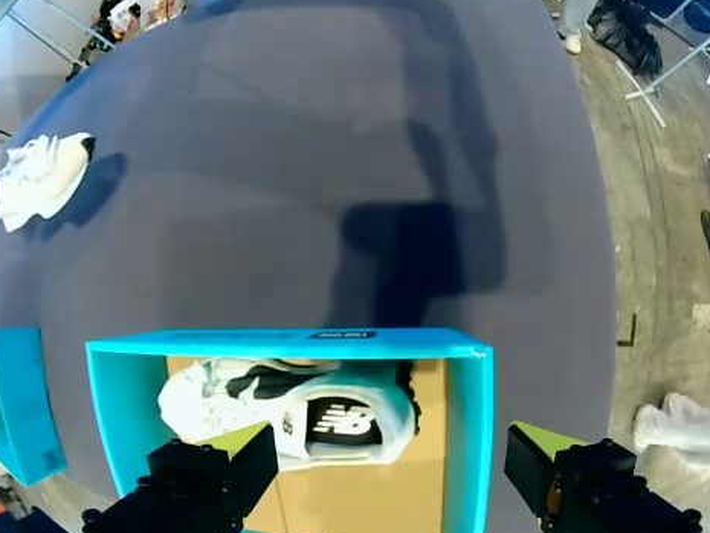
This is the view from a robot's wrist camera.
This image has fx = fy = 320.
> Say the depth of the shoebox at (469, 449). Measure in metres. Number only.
0.222
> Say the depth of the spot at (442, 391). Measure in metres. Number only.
0.327
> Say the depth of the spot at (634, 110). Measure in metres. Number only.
1.096
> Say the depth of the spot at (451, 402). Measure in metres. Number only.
0.309
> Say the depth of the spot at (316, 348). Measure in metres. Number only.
0.210
